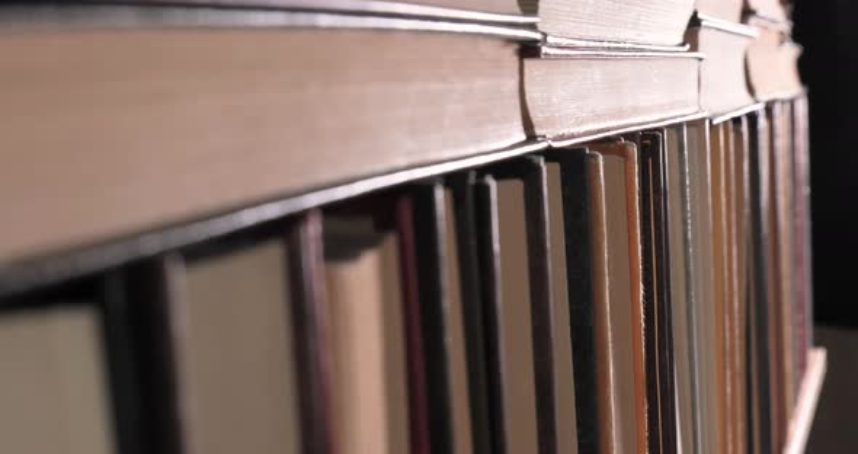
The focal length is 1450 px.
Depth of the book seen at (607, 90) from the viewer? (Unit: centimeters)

75.1 centimeters, roughly.

